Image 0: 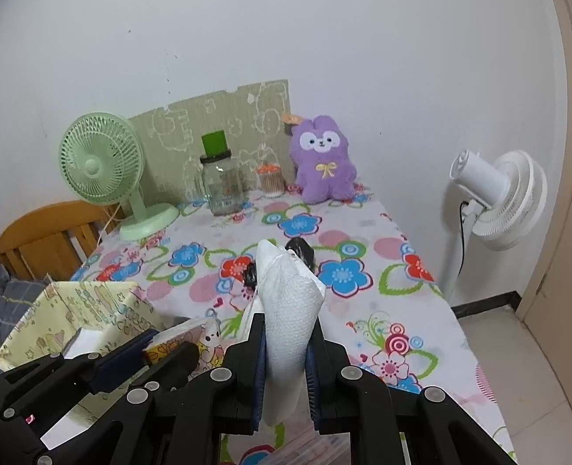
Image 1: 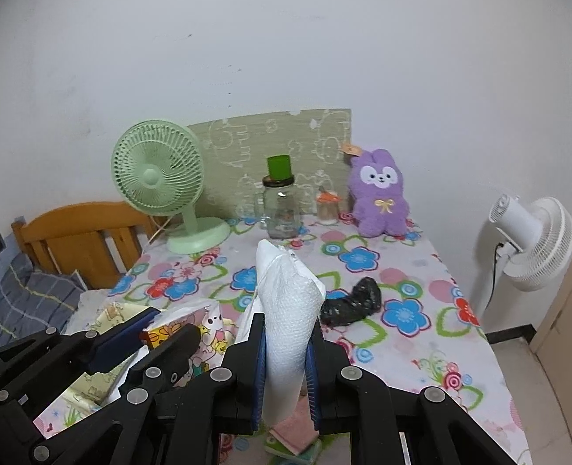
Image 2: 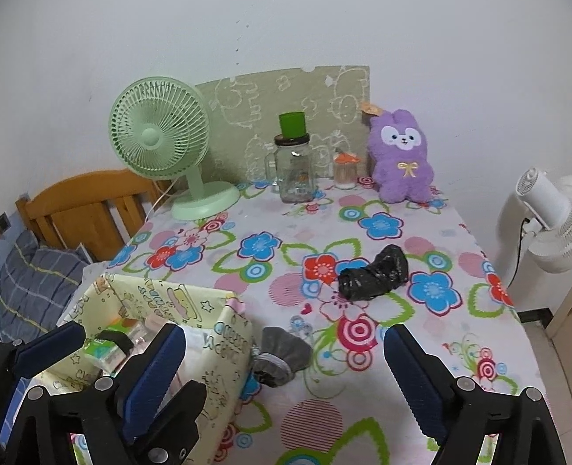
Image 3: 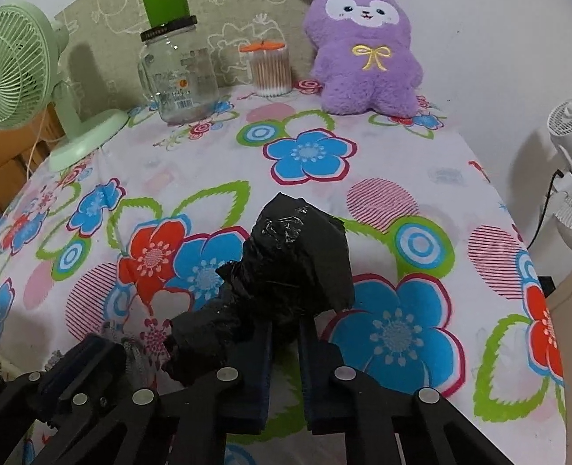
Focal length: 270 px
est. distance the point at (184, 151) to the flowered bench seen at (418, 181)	22.5 centimeters.
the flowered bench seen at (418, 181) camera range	19.7 centimeters.
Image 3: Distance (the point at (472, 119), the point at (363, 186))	38.5 centimeters.
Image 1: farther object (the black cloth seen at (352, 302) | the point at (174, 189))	The point at (174, 189).
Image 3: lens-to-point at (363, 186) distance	19.6 centimeters.
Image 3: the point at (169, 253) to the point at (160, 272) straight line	1.5 centimeters.
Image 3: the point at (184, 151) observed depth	26.1 centimeters.
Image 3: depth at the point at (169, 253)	17.1 centimeters.
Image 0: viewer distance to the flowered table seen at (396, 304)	30.0 centimeters.
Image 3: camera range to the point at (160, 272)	16.1 centimeters.
